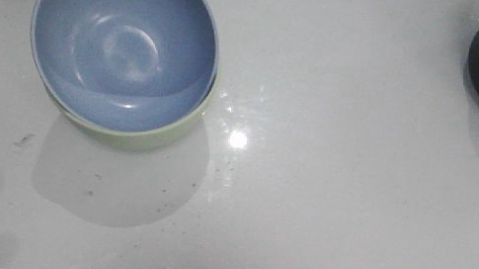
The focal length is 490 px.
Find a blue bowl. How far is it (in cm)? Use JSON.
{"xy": [123, 41], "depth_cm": 40.8}
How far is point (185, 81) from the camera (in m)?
0.406
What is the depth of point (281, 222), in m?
0.388
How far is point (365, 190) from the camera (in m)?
0.405
